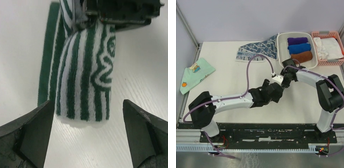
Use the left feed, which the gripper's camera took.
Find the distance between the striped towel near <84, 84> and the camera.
20.8 cm
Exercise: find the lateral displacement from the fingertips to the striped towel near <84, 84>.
Left 0.5 cm
